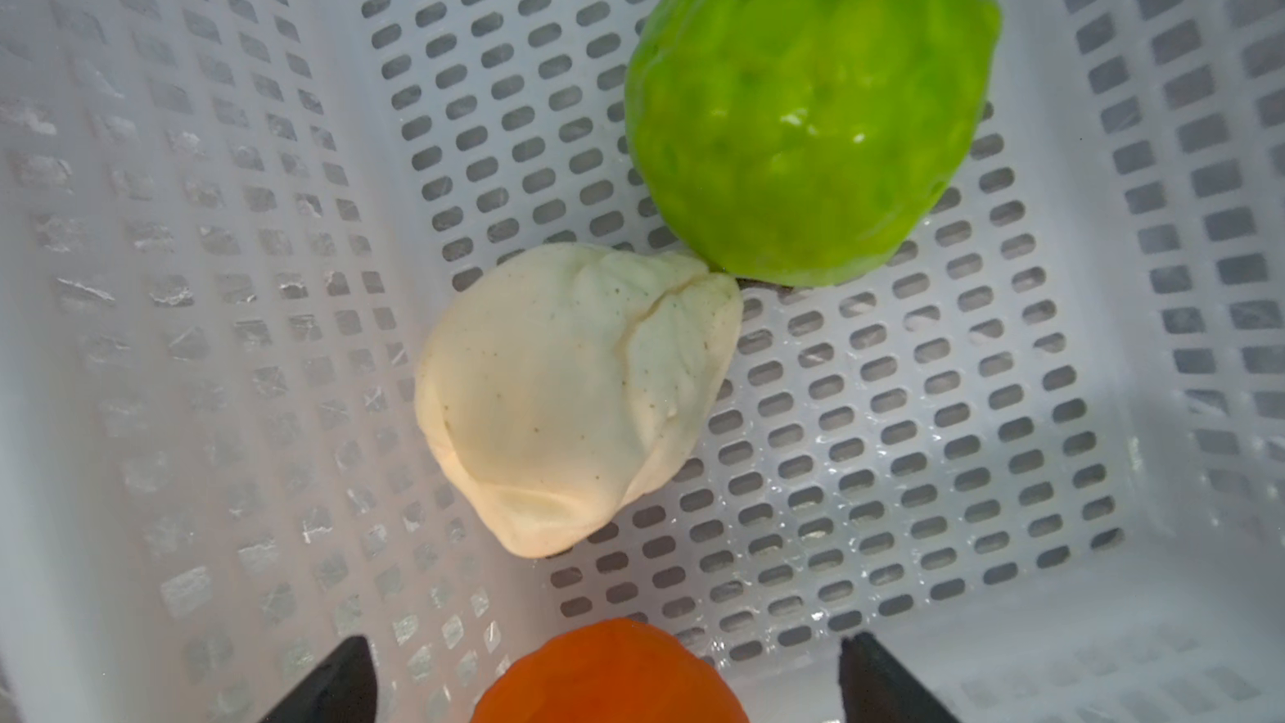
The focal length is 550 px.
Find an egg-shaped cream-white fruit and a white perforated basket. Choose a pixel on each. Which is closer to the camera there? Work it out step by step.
Egg-shaped cream-white fruit: at (573, 363), depth ≈ 10.7 cm
White perforated basket: at (213, 110), depth ≈ 12.8 cm
Compare the depths: 10.7 < 12.8
Closer: egg-shaped cream-white fruit
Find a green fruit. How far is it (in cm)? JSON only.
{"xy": [808, 76], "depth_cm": 9.5}
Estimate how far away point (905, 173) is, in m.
0.103
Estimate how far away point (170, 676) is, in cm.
9.0
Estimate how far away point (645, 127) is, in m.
0.121
